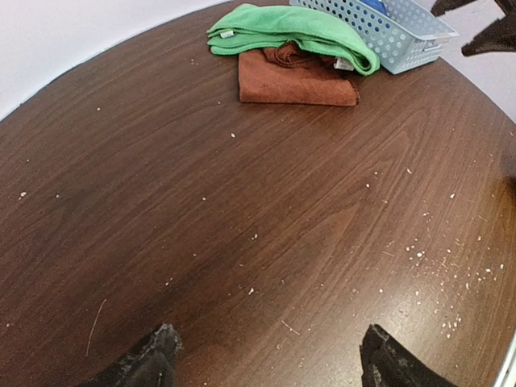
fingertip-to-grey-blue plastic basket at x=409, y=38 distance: 16.3in.
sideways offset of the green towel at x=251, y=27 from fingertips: Left by 0.9in.
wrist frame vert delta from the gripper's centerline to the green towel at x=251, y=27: Up by 6.8in.
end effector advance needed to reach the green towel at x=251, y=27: 12.9in.
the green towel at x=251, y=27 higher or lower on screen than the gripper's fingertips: Higher.
